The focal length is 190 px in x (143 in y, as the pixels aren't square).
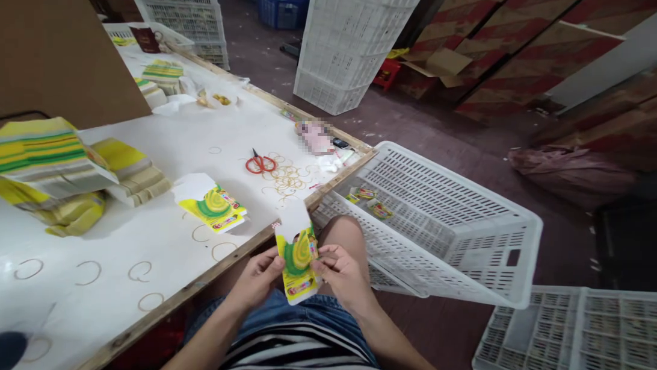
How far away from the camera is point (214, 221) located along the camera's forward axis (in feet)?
1.018

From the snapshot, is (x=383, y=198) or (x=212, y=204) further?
(x=383, y=198)

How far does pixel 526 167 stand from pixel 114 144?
2753mm

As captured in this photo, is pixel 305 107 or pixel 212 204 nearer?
pixel 212 204

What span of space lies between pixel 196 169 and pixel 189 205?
6.52 inches

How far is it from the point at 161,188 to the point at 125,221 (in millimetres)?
107

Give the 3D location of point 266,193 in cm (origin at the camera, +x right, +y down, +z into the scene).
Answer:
(-15.2, 2.6, 45.1)

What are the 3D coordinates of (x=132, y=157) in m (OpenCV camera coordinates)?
(-0.409, -0.076, 0.345)

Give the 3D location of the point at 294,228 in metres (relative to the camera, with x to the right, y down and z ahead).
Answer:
(-0.053, 0.086, 0.284)

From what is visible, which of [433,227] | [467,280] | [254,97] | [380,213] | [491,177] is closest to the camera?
[467,280]

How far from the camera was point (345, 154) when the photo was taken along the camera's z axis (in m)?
0.614

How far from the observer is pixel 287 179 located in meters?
0.493

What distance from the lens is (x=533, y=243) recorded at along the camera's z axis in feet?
2.197

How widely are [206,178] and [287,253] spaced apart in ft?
0.908

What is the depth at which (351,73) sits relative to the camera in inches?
58.54

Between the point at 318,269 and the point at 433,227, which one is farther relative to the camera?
the point at 433,227

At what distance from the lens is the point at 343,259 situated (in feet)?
0.998

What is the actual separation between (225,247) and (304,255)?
0.597 feet

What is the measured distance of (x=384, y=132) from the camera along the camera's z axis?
186.9 cm

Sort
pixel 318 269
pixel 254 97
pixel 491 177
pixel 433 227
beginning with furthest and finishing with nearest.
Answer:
pixel 491 177
pixel 433 227
pixel 254 97
pixel 318 269

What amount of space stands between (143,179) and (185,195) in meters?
0.098

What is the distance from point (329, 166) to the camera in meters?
0.544

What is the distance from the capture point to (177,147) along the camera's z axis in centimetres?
46.6
